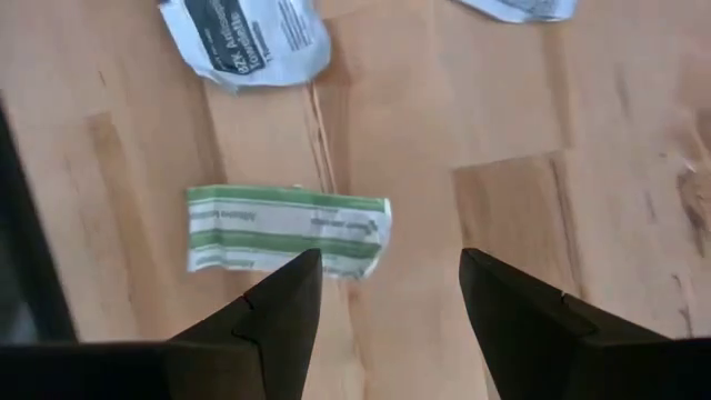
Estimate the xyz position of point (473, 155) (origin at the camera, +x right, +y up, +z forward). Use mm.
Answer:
(41, 16, 131)

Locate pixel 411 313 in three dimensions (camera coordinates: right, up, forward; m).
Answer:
(0.020, -0.046, 0.144)

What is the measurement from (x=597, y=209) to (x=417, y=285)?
0.07m

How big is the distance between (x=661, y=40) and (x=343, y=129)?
0.11 metres

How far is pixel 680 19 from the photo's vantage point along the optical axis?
116 mm

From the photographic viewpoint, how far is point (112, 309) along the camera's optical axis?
16.3 centimetres

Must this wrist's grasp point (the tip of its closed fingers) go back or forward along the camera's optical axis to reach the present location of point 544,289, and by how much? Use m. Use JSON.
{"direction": "back", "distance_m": 0.033}

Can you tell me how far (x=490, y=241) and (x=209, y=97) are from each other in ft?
0.40

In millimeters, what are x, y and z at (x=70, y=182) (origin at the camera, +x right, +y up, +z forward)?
(-128, 7, 156)

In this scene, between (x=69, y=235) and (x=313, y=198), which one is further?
(x=69, y=235)

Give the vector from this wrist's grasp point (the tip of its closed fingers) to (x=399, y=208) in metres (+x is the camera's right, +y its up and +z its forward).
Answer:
(0.004, 0.015, 0.029)

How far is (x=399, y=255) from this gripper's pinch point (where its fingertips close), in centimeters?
3.2

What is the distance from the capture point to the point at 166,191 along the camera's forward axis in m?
0.15

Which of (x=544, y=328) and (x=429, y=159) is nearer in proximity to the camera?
(x=544, y=328)

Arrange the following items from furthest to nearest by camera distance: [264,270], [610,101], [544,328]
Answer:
[264,270] > [610,101] > [544,328]

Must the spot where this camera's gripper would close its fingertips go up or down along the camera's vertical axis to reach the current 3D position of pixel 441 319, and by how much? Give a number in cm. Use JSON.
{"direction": "down", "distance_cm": 2.9}

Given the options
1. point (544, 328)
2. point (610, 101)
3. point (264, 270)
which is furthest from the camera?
point (264, 270)

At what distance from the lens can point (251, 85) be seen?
0.14 metres

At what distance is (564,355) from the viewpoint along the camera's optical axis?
0.06 metres

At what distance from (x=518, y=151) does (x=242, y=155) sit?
10.5 centimetres

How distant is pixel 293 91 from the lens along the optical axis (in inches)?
5.38

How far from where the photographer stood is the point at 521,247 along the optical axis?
0.13 meters

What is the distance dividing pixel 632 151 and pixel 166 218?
0.18 meters

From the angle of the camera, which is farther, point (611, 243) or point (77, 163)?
point (77, 163)

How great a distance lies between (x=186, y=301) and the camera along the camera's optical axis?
6.19 inches

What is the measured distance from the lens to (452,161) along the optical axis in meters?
0.13

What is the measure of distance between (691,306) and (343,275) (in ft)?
0.42
